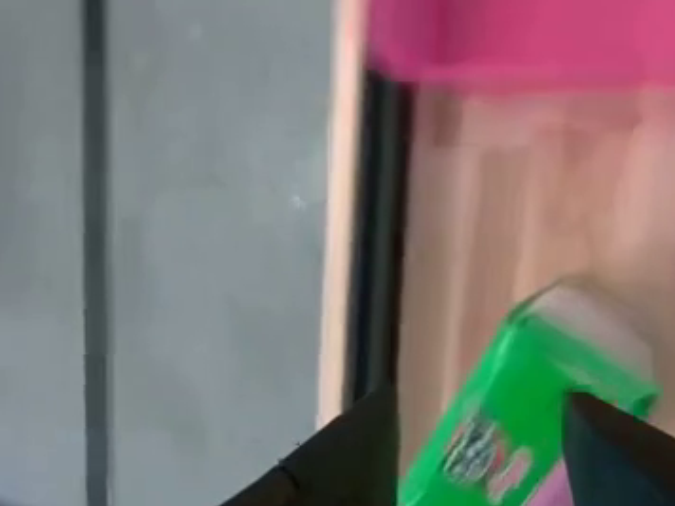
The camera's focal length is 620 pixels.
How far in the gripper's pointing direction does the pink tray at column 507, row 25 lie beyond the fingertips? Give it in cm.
18.5 cm in the pointing direction.
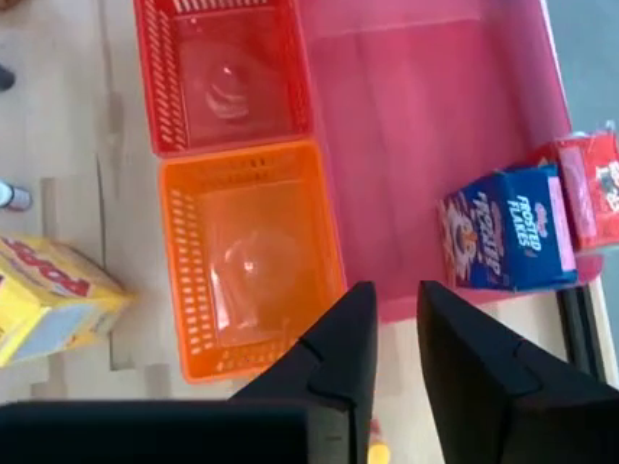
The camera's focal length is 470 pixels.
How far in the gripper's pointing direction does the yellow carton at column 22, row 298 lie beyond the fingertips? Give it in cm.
11.6 cm in the pointing direction.
